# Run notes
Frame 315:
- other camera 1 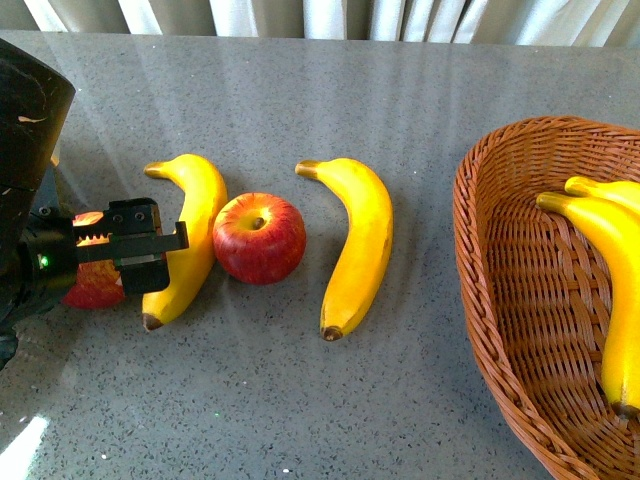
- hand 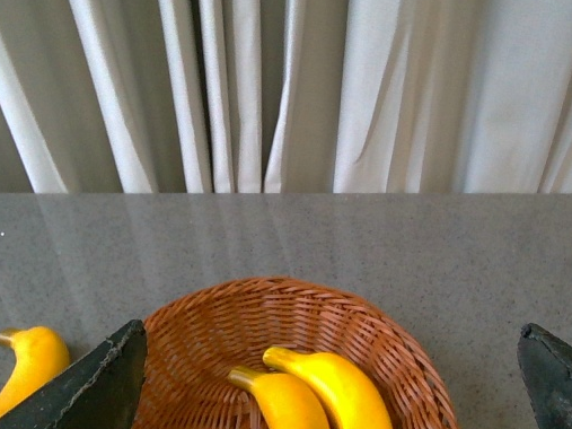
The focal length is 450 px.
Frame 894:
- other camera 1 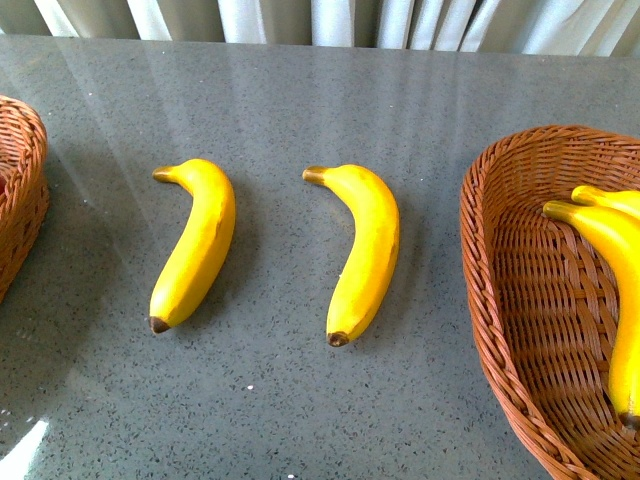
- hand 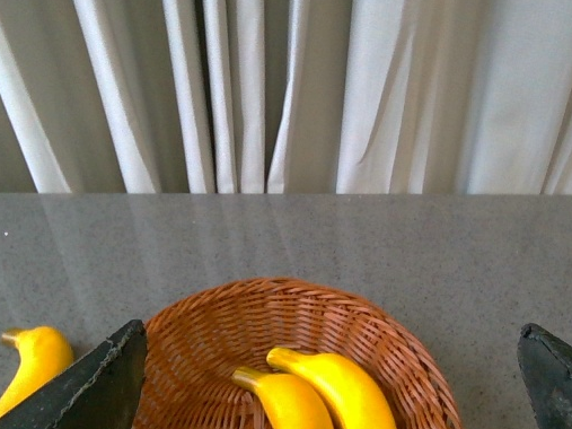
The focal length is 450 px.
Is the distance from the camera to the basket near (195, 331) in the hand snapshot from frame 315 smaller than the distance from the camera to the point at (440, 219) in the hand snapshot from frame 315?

Yes

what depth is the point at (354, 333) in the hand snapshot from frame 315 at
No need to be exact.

Along the camera's viewing axis, the point at (354, 333) in the hand snapshot from frame 315 is 350 mm out.

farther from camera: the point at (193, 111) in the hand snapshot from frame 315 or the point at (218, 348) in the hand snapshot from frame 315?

Given the point at (193, 111) in the hand snapshot from frame 315 and the point at (218, 348) in the hand snapshot from frame 315, the farther one from the lens is the point at (193, 111) in the hand snapshot from frame 315.

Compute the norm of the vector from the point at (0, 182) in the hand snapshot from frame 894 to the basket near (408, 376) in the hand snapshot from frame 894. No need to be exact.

The distance separating the point at (0, 182) in the hand snapshot from frame 894 and the basket near (408, 376) in the hand snapshot from frame 894 is roughly 683 mm.

